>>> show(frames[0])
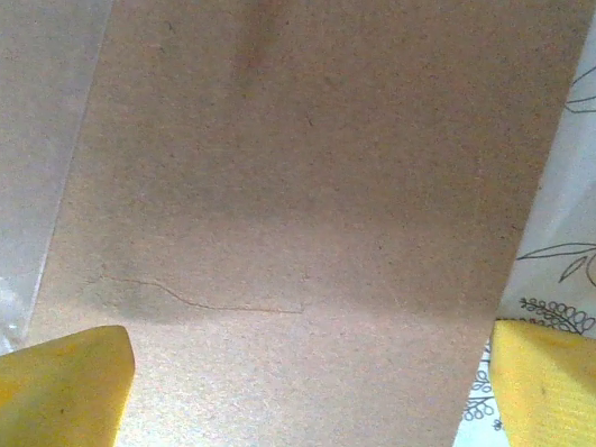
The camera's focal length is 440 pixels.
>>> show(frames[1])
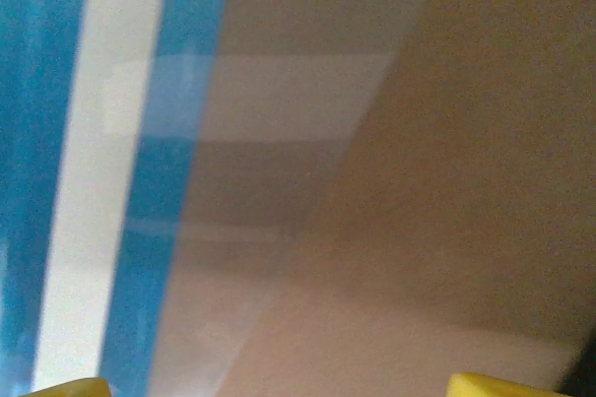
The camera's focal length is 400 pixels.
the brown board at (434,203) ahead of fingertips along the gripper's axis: 35 mm
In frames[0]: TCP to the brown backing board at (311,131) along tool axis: 10 mm
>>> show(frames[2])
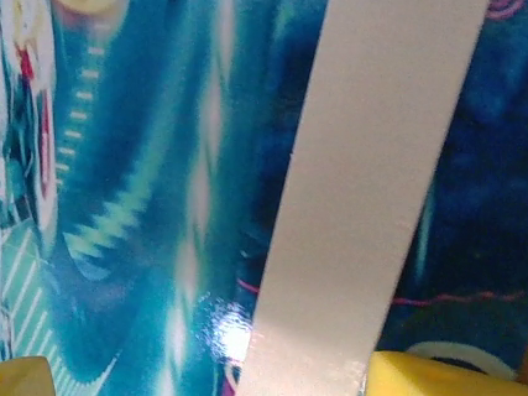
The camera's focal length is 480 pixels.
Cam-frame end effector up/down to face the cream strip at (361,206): Up
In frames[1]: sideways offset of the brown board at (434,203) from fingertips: Right: 44 mm
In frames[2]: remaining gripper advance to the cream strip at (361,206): 8 mm
